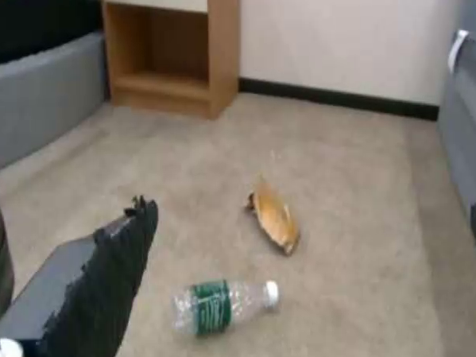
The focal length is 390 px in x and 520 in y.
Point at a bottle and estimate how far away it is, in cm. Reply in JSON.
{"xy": [208, 307], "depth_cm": 61.2}
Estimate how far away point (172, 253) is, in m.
0.80
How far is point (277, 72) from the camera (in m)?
1.61
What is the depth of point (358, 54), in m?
1.53
